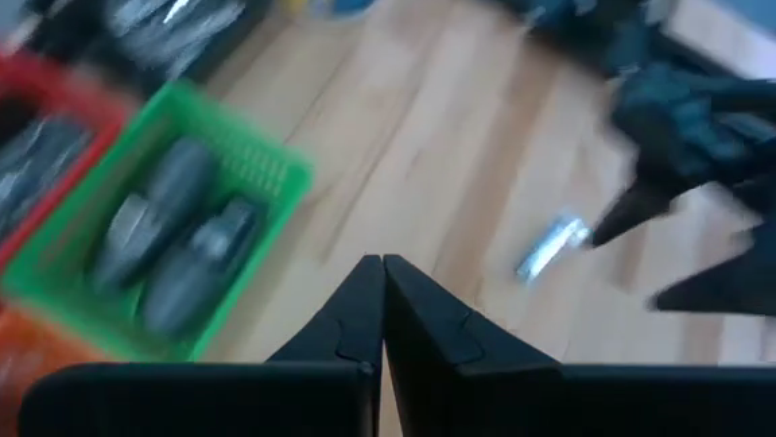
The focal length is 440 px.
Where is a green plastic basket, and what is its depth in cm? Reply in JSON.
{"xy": [266, 173], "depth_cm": 30.6}
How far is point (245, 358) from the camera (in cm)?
29.0
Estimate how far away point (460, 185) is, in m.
0.364
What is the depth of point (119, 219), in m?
0.271
